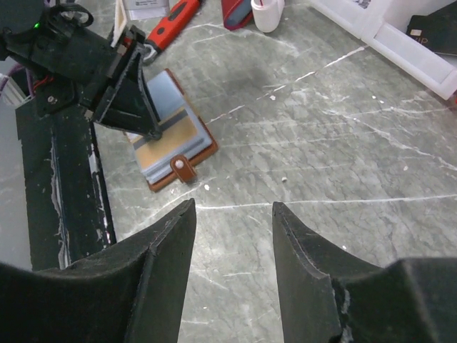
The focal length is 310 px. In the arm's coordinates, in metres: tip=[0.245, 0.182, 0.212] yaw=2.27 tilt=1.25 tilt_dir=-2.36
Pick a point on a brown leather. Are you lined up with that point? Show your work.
Brown leather: pixel (184, 171)
Where the gripper would land if it went straight down: (286, 252)
Offset right in the image ≈ -0.118 m
Offset up in the image ≈ 0.098 m
Image right, in the arm's axes = (cos(yaw), sin(yaw)) = (cos(2.27), sin(2.27)) = (-0.644, 0.765)
Image up, in the arm's axes = (-sin(yaw), cos(yaw)) = (-0.765, -0.644)
Move = offset right × image right + offset up × image up = -0.118 × (-0.644, 0.765) + 0.098 × (-0.765, -0.644) = (0.001, -0.153) m
Target = tip + move = (0.245, 0.182) + (0.001, -0.153) = (0.246, 0.029) m
Length of the move = √(0.001² + (-0.153)²) = 0.153 m
Lined up (within 0.02 m)? 0.153 ≥ 0.02, so no
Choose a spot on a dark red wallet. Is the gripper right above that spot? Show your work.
Dark red wallet: pixel (237, 14)
Where the gripper would land if it went straight down: (286, 252)
Offset right in the image ≈ -0.051 m
Offset up in the image ≈ 0.324 m
Image right, in the arm's axes = (cos(yaw), sin(yaw)) = (cos(2.27), sin(2.27)) = (-0.644, 0.765)
Image up, in the arm's axes = (-sin(yaw), cos(yaw)) = (-0.765, -0.644)
Move = offset right × image right + offset up × image up = -0.051 × (-0.644, 0.765) + 0.324 × (-0.765, -0.644) = (-0.215, -0.248) m
Target = tip + move = (0.245, 0.182) + (-0.215, -0.248) = (0.030, -0.066) m
Length of the move = √((-0.215)² + (-0.248)²) = 0.328 m
Lined up (within 0.02 m)? 0.328 ≥ 0.02, so no
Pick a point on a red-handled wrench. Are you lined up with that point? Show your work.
Red-handled wrench: pixel (172, 24)
Where the gripper would land if it went straight down: (286, 252)
Offset right in the image ≈ -0.156 m
Offset up in the image ≈ 0.339 m
Image right, in the arm's axes = (cos(yaw), sin(yaw)) = (cos(2.27), sin(2.27)) = (-0.644, 0.765)
Image up, in the arm's axes = (-sin(yaw), cos(yaw)) = (-0.765, -0.644)
Move = offset right × image right + offset up × image up = -0.156 × (-0.644, 0.765) + 0.339 × (-0.765, -0.644) = (-0.159, -0.338) m
Target = tip + move = (0.245, 0.182) + (-0.159, -0.338) = (0.086, -0.156) m
Length of the move = √((-0.159)² + (-0.338)²) = 0.374 m
Lined up (within 0.02 m)? 0.374 ≥ 0.02, so no
